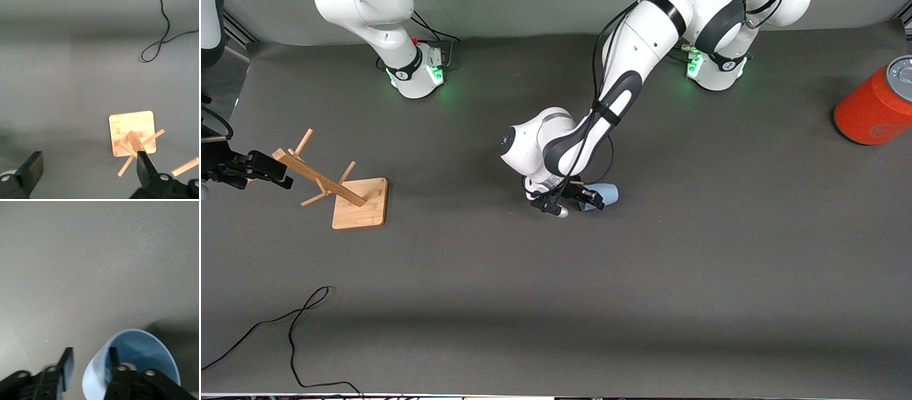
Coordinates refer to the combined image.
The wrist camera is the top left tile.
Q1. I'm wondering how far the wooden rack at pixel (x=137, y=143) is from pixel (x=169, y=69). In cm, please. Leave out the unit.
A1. 29.4

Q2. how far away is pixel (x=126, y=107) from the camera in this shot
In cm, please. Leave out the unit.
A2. 59.5

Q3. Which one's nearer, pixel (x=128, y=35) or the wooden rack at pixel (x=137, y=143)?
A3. wooden rack at pixel (x=137, y=143)

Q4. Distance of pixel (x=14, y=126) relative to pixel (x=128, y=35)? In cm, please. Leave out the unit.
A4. 54.7

